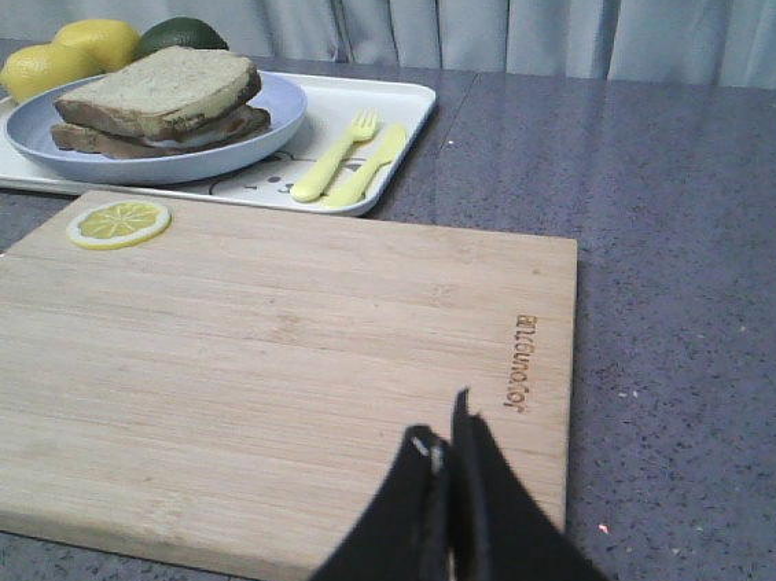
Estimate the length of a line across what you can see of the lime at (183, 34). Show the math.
Physical size ≈ 7.0 cm
Edges: (140, 39), (215, 31)
Size in pixels = √((215 - 140)² + (39 - 31)²) = 75 px
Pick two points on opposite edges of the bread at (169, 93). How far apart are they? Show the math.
Physical size ≈ 12.2 cm
Edges: (94, 128), (248, 58)
Size in pixels = √((248 - 94)² + (128 - 58)²) = 169 px
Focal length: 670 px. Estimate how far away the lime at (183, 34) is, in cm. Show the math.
Distance = focal length × physical size / size in pixels = 670 × 7.0 / 75 = 62.5 cm
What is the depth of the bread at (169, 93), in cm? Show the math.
Distance = focal length × physical size / size in pixels = 670 × 12.2 / 169 = 48.4 cm
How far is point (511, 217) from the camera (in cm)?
47.1
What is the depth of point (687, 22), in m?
0.67
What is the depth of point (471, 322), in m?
0.34
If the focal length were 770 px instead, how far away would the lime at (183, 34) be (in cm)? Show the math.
Distance = focal length × physical size / size in pixels = 770 × 7.0 / 75 = 71.9 cm
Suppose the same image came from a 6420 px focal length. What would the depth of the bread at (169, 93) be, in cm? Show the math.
Distance = focal length × physical size / size in pixels = 6420 × 12.2 / 169 = 463.5 cm
